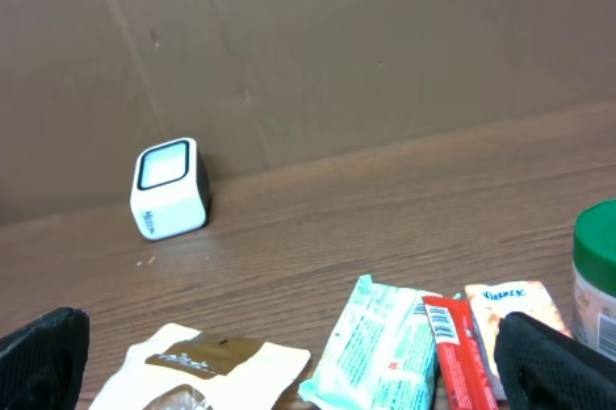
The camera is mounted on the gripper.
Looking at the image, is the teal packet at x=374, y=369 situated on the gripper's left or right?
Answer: right
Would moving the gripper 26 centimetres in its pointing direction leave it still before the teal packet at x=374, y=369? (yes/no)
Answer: no
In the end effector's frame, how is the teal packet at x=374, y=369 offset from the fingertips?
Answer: right by 5.0 centimetres / down by 15.0 centimetres / forward by 12.0 centimetres
